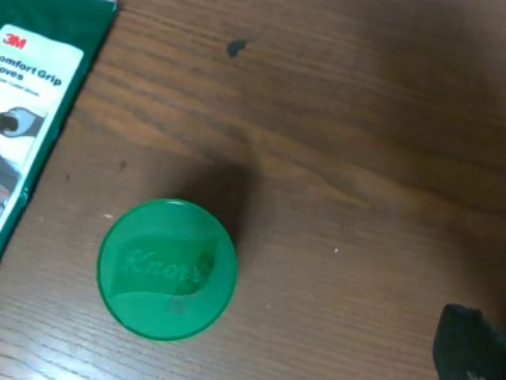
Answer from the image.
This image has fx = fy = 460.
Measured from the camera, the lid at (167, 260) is 20.9 centimeters away.
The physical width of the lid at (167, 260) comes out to 6.3 centimeters.
